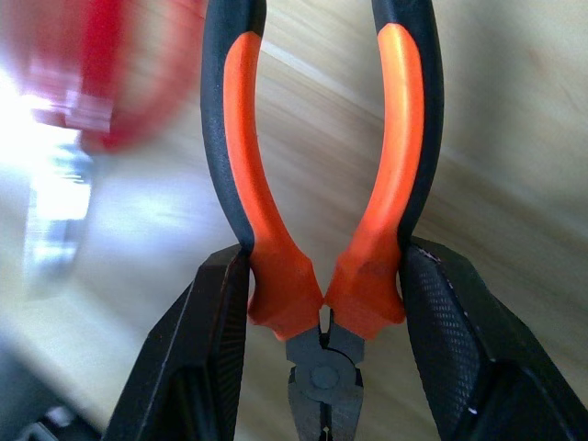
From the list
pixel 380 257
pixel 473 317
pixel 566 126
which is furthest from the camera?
pixel 566 126

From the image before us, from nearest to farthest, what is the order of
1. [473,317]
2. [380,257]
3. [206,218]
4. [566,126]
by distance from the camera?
1. [473,317]
2. [380,257]
3. [566,126]
4. [206,218]

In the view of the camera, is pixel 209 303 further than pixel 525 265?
No

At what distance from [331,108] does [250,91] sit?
0.055 m

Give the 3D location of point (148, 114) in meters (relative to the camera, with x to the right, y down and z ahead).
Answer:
(-0.056, -0.043, 0.145)

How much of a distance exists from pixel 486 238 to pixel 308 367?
0.233 feet

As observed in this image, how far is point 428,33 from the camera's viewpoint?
0.074m

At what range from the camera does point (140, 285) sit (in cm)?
16.0

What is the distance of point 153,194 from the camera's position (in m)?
0.150

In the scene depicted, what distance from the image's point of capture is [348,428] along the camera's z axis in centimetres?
10.3

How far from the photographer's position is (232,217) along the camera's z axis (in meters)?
0.083

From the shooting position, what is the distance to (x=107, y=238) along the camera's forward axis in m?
0.161

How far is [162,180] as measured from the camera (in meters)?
0.148

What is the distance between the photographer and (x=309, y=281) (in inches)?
3.46

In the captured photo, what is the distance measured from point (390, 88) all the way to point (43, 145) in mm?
155

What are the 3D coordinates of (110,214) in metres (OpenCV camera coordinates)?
(-0.078, -0.003, 0.158)

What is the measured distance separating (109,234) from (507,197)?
0.156 metres

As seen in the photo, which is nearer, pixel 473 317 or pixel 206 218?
pixel 473 317

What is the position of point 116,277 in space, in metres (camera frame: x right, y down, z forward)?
(-0.078, 0.025, 0.163)

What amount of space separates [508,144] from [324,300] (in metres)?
0.077

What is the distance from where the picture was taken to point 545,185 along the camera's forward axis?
11.1cm

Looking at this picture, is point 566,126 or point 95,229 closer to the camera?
point 566,126

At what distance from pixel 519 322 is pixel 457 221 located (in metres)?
0.058
